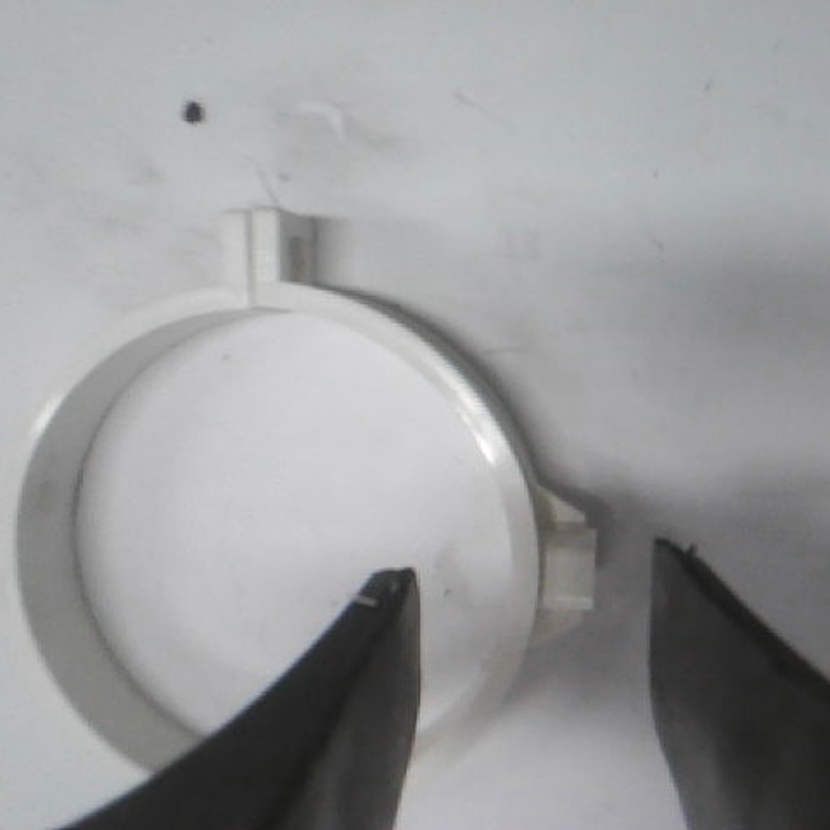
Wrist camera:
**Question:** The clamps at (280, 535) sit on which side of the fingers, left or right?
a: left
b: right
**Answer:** a

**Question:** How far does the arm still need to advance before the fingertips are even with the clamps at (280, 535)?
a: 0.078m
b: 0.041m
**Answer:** a

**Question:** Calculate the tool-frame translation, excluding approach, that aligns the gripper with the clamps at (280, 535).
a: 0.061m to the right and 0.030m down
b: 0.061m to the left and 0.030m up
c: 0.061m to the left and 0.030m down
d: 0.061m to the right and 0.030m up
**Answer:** c

